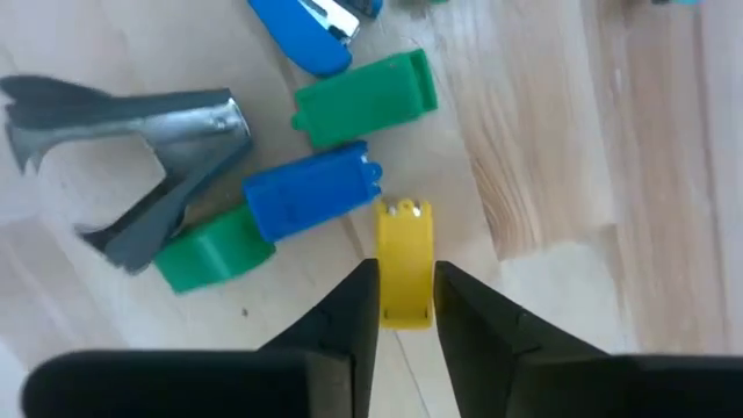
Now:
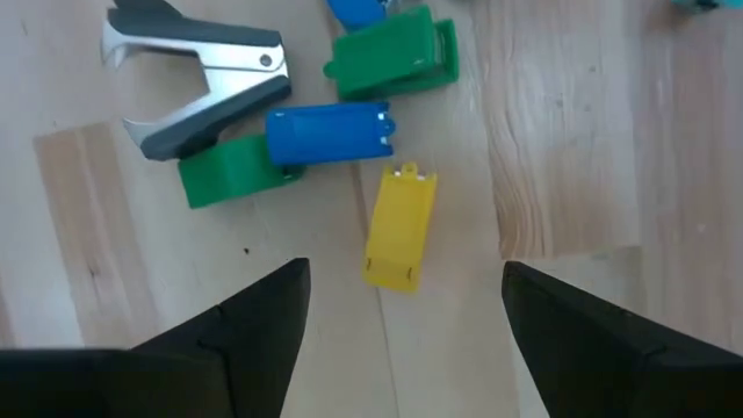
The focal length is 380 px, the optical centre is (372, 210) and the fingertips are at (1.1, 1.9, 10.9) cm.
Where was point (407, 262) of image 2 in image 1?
[422, 303]
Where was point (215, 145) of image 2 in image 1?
[185, 225]
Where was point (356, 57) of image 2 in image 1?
[329, 109]
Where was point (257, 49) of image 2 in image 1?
[206, 112]
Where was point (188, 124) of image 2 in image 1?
[154, 215]
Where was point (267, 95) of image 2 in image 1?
[230, 157]
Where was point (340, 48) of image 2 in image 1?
[307, 100]
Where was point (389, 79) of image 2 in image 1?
[372, 131]
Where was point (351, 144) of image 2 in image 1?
[340, 198]
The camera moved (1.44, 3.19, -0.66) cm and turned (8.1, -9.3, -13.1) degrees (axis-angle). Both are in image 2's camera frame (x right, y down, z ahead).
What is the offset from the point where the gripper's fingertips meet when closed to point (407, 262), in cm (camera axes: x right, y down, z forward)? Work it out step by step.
Match in image 1: (422, 303)
Lens distortion: small
With the camera's turn undone = (422, 303) rotated by (-8.1, 9.3, 13.1) degrees = (459, 383)
Shift in y = 383 - 262 = 121 px
Pixels from centre = 383 - 210 = 173 px
Depth = (focal length · move down - pixels from centre · move ahead) / shift = (380 · 3.19 - 173 · (-0.66)) / 121 = (1212.2 - (-114.18)) / 121 = 1326.38 / 121 = 11.0 cm
Right of the camera = (x - centre x) · depth / focal length = (407 - 372) · 11.0 / 380 = 1.0 cm
Down from the camera = (y - centre y) · depth / focal length = (262 - 210) · 11.0 / 380 = 1.5 cm
Offset = (right, down, depth) - fingertips = (1.0, 1.5, 11.0) - (1.1, 1.9, 10.9) = (-0.1, -0.4, 0.1) cm
Would the fingertips close on that exact spot? yes
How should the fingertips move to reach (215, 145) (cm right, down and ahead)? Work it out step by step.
Match in image 1: (185, 225)
Lens distortion: small
With the camera's turn undone = (185, 225) rotated by (-8.1, 9.3, 13.1) degrees = (250, 242)
Shift in y = 242 - 145 = 97 px
Pixels from centre = 242 - 210 = 32 px
Depth = (focal length · move down - pixels from centre · move ahead) / shift = (380 · 3.19 - 32 · (-0.66)) / 97 = (1212.2 - (-21.12)) / 97 = 1233.32 / 97 = 12.7 cm
Right of the camera = (x - centre x) · depth / focal length = (215 - 372) · 12.7 / 380 = -5.2 cm
Down from the camera = (y - centre y) · depth / focal length = (145 - 210) · 12.7 / 380 = -2.2 cm
Offset = (right, down, depth) - fingertips = (-5.2, -2.2, 12.7) - (1.1, 1.9, 10.9) = (-6.3, -4.1, 1.8) cm
Would the fingertips close on that exact spot? no
